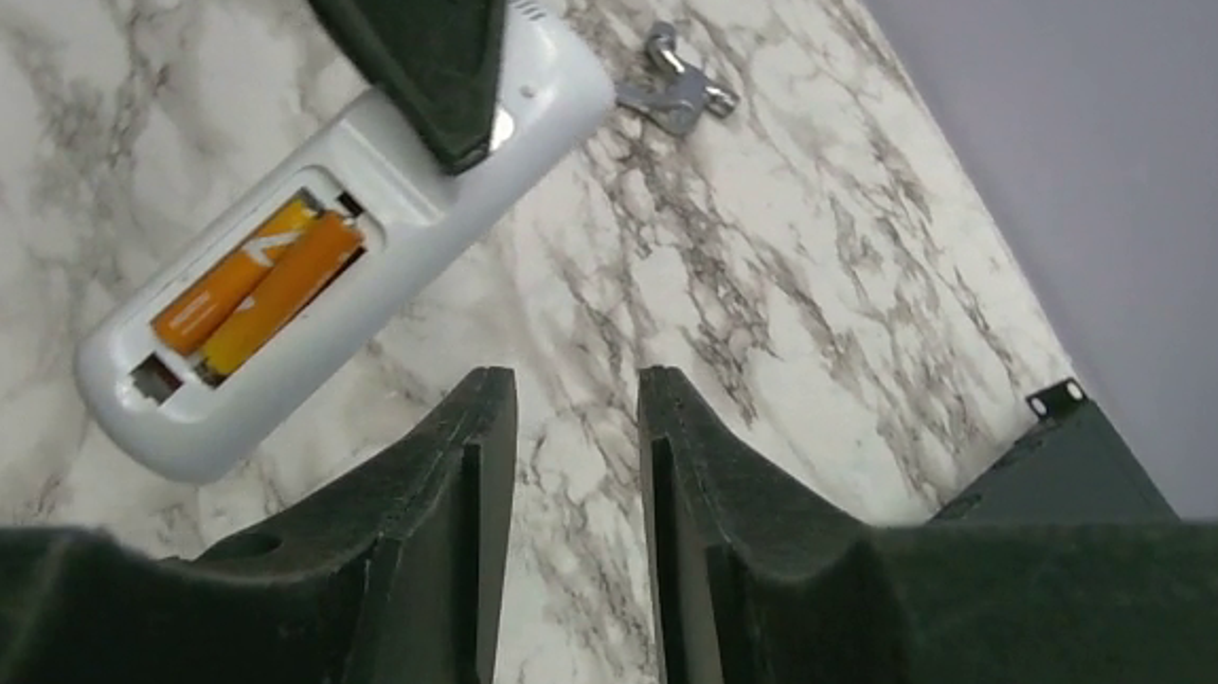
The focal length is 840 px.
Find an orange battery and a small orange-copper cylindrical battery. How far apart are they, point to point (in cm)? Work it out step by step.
Orange battery: at (198, 312), depth ≈ 18.0 cm
Small orange-copper cylindrical battery: at (331, 244), depth ≈ 18.5 cm
Gap across the image ≈ 3.2 cm
Depth gap = 18.5 - 18.0 = 0.5 cm
Distance = sqrt(gap across the image^2 + depth gap^2) = sqrt(3.2^2 + 0.5^2) = 3.2 cm
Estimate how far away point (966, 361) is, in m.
0.611
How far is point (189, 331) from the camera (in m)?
0.179
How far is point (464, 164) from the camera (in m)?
0.185
